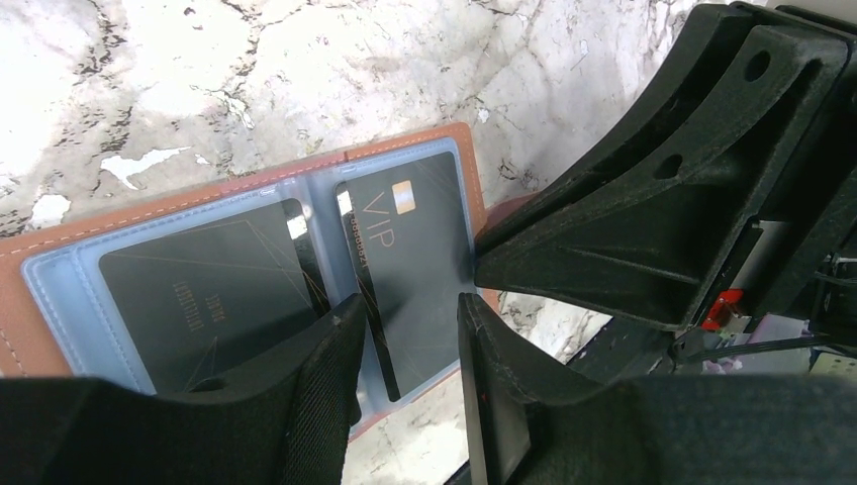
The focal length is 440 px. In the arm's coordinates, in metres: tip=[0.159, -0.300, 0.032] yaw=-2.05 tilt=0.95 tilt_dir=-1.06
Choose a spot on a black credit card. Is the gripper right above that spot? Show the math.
Black credit card: at (215, 287)
Where the gripper would land: (386, 293)
Offset right in the picture ≈ -0.057 m
Offset up in the picture ≈ 0.010 m
Picture right, in the arm's axes = (cos(yaw), sin(yaw)) = (cos(-2.05), sin(-2.05)) = (-0.461, -0.887)
Picture up, in the arm's axes = (-sin(yaw), cos(yaw)) = (0.887, -0.461)
Move = offset right * picture right + offset up * picture up = -0.057 * (-0.461, -0.887) + 0.010 * (0.887, -0.461) = (0.035, 0.046) m
Target = tip + move = (0.159, -0.300) + (0.035, 0.046) = (0.194, -0.254) m
Distance to move = sqrt(0.035^2 + 0.046^2) = 0.058 m
Lined up (within 0.02 m)? 0.058 >= 0.02, so no
